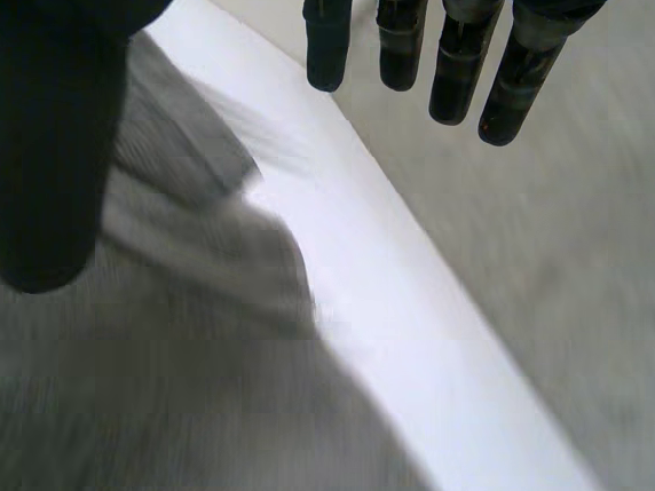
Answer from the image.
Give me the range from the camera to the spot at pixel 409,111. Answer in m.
0.763 metres.

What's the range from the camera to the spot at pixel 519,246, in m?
Maybe 0.629 metres.

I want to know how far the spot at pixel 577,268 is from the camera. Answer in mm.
Around 582 millimetres.

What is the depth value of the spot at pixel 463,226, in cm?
About 67.9 centimetres.

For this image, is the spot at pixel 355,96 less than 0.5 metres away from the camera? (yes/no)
No.

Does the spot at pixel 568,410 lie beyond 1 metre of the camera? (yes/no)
No.

